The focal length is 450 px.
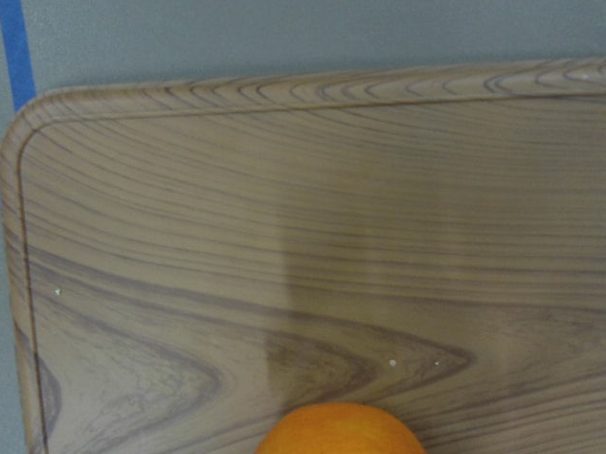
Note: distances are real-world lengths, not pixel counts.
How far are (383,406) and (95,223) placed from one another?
13.2 cm

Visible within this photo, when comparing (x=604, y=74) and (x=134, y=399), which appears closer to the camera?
(x=604, y=74)

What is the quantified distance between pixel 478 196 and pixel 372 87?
56mm

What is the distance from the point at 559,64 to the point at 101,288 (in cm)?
19.1

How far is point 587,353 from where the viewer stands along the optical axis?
166 mm

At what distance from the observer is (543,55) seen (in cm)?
16.5

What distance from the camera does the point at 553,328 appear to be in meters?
0.17

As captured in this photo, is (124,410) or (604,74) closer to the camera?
(604,74)

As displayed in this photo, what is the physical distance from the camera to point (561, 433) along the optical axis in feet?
0.56

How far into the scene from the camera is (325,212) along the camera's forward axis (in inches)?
6.59

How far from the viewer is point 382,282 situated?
0.17 metres

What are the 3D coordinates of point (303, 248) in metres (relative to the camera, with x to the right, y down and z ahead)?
(0.000, 0.008, 0.169)

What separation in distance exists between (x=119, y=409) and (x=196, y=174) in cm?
10.0

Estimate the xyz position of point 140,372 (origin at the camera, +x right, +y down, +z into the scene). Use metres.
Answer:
(-0.065, 0.058, 0.177)

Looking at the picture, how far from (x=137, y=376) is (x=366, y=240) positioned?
0.10 m

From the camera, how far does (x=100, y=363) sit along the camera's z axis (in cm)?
17.7

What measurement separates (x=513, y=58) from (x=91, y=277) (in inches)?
7.13

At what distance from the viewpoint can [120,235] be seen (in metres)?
0.17

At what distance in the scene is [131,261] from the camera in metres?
0.17

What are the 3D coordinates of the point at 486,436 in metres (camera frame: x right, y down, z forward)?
(0.071, 0.081, 0.171)
